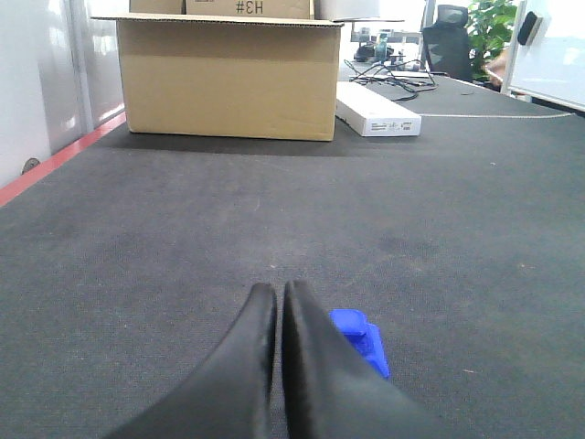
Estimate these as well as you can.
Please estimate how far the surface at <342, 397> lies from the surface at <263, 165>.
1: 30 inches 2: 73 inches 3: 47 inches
1
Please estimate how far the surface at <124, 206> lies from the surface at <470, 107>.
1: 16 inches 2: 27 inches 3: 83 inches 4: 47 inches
4
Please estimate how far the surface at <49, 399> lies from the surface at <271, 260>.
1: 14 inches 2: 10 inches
2
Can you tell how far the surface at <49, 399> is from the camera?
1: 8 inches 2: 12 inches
2
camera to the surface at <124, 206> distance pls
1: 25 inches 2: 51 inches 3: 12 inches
1
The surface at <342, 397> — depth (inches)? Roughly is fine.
3 inches.
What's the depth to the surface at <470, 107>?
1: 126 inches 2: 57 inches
2
